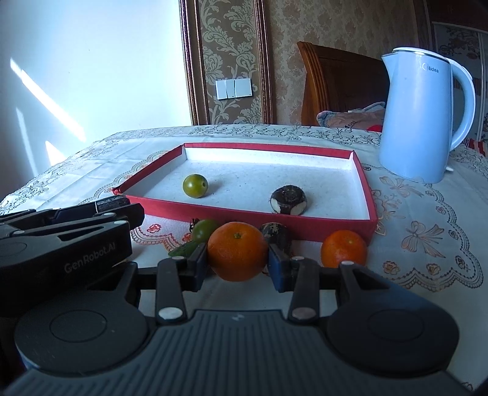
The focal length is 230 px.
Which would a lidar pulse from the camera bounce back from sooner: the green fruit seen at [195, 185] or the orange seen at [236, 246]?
The orange

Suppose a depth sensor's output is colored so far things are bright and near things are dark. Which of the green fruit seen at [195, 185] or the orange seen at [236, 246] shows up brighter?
The green fruit

